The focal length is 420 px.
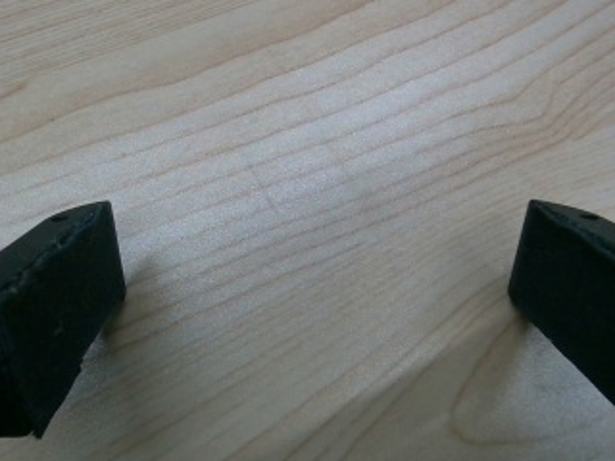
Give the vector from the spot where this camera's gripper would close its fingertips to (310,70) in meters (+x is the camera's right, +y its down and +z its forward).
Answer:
(-0.004, -0.050, 0.012)

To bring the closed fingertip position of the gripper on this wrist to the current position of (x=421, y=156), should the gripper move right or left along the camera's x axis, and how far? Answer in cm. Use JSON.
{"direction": "right", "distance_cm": 2.6}

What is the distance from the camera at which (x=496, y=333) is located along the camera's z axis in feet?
0.32

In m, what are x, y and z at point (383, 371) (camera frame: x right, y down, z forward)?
(0.017, 0.031, 0.093)

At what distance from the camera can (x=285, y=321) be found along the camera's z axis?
96mm

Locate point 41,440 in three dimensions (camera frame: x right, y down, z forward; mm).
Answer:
(-55, 44, 83)

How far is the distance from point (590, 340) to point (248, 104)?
0.315 feet

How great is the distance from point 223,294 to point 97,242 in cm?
3.1

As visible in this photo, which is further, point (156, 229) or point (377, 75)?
point (377, 75)

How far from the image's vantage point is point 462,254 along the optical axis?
10.5 centimetres

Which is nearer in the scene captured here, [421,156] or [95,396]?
[95,396]

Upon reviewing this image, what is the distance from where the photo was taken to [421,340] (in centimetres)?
9.6

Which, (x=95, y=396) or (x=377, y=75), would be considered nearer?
(x=95, y=396)

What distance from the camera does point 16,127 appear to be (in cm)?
11.1

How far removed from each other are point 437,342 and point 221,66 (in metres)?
0.10

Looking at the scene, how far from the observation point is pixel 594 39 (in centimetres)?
13.5

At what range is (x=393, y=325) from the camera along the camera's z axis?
9.7cm

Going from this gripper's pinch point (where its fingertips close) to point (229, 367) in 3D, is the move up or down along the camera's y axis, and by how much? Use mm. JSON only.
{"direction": "down", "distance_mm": 28}

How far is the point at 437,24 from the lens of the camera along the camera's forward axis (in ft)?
0.44

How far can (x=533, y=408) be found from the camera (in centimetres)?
9.2

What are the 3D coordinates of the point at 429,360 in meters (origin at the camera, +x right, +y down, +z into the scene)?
(0.027, 0.029, 0.095)

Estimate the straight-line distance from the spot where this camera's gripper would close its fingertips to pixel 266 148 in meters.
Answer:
0.03

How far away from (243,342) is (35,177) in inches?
2.75

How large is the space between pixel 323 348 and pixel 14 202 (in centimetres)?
8.6

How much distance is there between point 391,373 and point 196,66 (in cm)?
10.0
